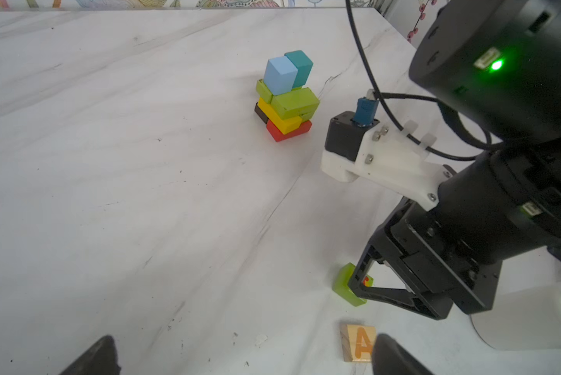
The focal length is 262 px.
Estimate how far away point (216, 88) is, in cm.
39.9
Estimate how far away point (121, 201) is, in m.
0.28
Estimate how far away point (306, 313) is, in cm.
26.3
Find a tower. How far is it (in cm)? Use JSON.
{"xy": [286, 96], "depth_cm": 34.6}
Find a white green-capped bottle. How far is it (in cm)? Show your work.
Position in the image: (541, 319)
Edges: (544, 286), (548, 349)
Size in the image = sqrt((548 - 544)^2 + (349 - 286)^2) = 63 px
Actual size ≈ 5.5 cm
Distance = focal length * actual size / size in the image = 262 * 5.5 / 63 = 22.9 cm
